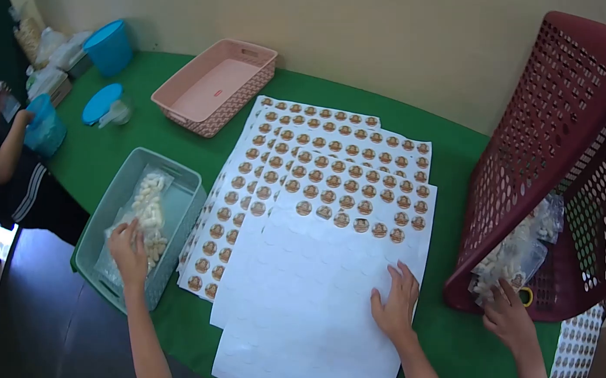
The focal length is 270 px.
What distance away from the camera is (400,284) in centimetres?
40.9

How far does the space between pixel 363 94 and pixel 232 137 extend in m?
0.380

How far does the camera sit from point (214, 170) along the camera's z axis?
57.5cm

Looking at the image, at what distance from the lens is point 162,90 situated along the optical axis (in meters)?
0.616

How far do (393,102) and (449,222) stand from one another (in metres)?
0.368

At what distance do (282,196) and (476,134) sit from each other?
0.557 meters

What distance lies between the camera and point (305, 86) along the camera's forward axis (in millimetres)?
726

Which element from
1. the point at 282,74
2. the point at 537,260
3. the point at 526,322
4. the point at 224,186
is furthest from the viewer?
the point at 282,74

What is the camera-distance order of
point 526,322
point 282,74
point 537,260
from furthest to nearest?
1. point 282,74
2. point 537,260
3. point 526,322

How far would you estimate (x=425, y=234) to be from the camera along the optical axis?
0.494 meters

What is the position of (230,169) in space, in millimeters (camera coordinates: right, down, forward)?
(-162, -44, 580)

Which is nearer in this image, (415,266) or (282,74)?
(415,266)

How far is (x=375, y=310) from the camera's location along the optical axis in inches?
15.73

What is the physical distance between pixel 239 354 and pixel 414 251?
387 millimetres

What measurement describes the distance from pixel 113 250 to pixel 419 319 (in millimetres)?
563

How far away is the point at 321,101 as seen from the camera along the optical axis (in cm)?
73.1

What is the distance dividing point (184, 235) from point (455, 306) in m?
0.542

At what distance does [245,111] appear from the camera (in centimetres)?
65.3

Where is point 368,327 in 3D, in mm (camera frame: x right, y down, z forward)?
(111, 243, 411)

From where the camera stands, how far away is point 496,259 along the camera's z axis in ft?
1.316

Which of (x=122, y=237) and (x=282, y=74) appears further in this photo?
(x=282, y=74)

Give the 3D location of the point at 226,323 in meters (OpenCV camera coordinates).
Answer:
(-0.144, 0.248, 0.432)

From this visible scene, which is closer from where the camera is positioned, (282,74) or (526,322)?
(526,322)
